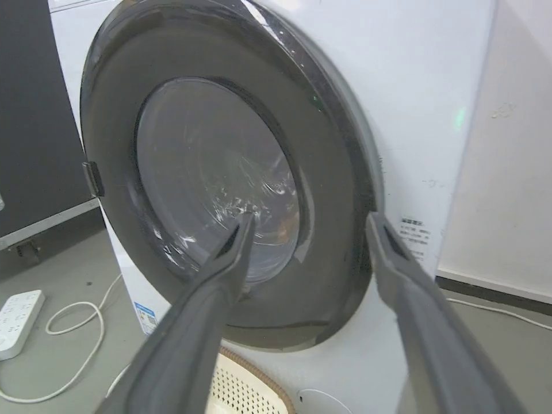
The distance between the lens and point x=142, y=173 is 49 centimeters.
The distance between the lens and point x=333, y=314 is 31 centimeters.
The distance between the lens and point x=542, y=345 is 64 centimeters.
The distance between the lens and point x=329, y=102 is 23 centimeters.
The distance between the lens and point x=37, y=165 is 100 centimeters.
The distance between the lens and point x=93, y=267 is 108 centimeters.
